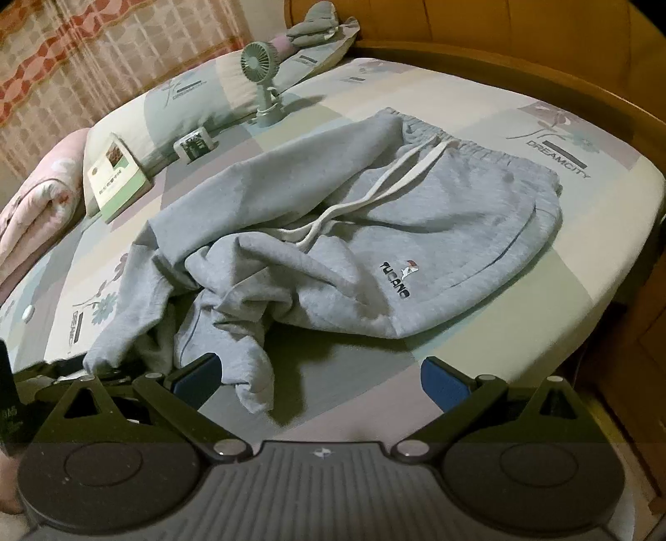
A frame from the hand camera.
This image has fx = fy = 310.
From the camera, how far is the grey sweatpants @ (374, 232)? Roughly 314 mm.
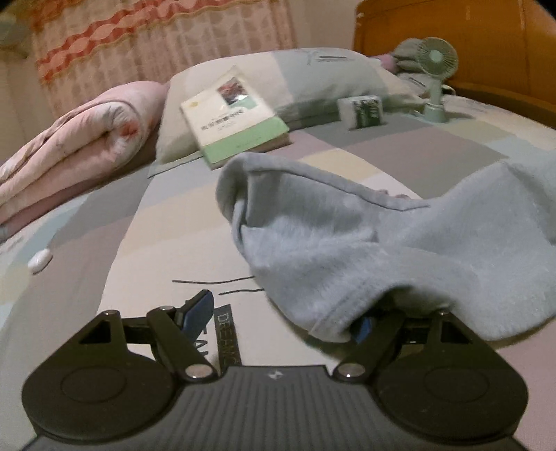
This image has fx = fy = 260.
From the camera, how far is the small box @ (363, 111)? Roughly 449 mm.
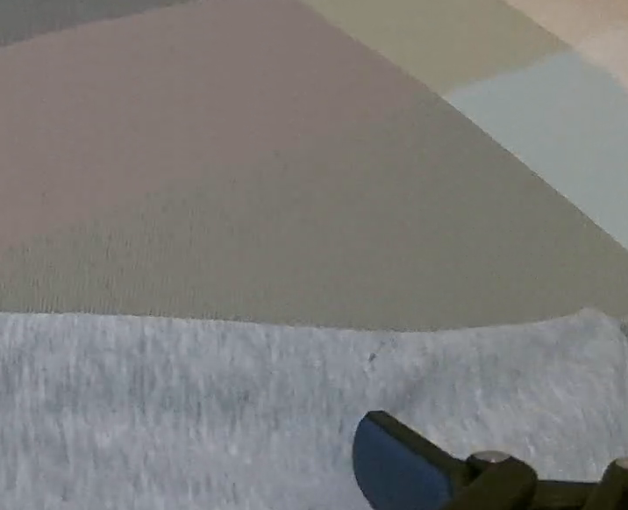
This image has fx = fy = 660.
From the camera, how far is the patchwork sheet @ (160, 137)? Roughly 238 mm.
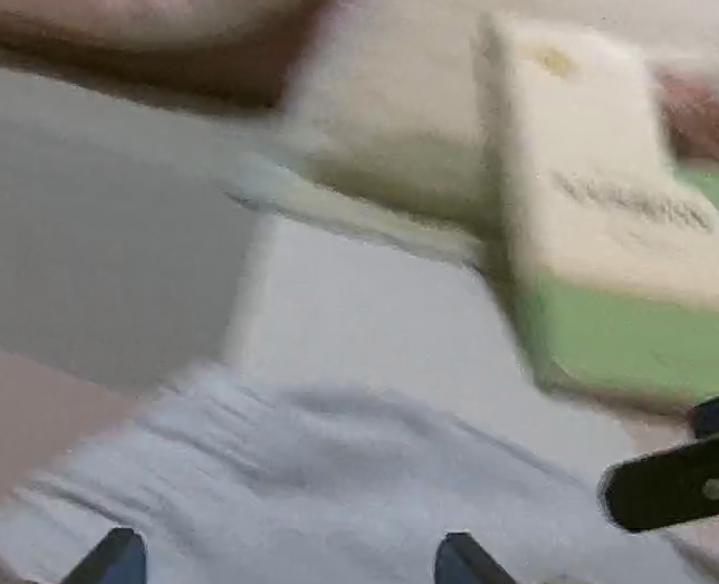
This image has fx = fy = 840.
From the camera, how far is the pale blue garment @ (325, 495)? Roughly 230 mm.
